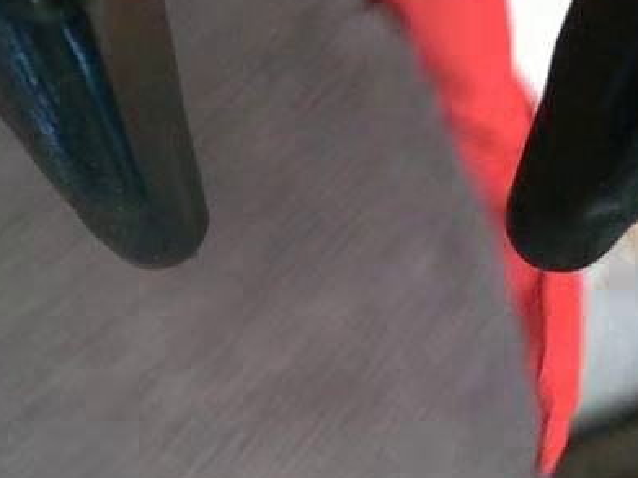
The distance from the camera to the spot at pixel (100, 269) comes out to 0.15 metres.
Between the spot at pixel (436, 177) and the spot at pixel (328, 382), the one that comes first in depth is the spot at pixel (328, 382).
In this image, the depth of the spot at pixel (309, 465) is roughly 0.16 metres.
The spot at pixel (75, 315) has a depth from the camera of 0.15 metres.
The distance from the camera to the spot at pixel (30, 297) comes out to 0.15 metres.
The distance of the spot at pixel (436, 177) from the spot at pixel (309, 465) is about 0.09 metres.
